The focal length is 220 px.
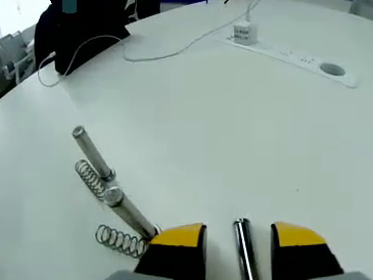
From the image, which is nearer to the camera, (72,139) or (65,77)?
(72,139)

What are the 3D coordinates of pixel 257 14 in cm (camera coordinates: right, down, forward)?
(18.8, -36.5, 52.3)

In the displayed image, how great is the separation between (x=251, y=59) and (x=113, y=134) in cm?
23.0

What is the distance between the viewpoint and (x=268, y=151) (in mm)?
178

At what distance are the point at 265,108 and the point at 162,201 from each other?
14.3 cm

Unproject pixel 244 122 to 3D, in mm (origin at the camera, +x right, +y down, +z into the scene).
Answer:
(58, -17, 209)

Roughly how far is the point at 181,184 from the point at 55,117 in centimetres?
25.6

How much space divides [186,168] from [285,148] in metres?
0.09

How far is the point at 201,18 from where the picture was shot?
548 mm

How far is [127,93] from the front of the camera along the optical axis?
301 mm

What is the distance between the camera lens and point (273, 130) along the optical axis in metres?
0.19

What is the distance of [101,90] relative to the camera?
1.076 ft

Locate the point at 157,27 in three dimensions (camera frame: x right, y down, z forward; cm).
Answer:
(-9.8, -31.8, 55.8)

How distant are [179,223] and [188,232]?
5.5 centimetres

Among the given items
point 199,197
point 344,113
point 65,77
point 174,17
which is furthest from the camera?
point 174,17

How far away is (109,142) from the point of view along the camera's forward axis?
230mm

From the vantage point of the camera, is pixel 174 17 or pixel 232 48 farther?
pixel 174 17

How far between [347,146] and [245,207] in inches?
4.48

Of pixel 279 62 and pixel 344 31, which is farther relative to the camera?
pixel 344 31

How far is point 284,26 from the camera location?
16.67 inches

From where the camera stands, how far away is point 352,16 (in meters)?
0.50

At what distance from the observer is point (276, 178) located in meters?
0.16

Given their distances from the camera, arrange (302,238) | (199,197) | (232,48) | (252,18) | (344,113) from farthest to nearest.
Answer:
(252,18) > (232,48) > (344,113) > (199,197) > (302,238)
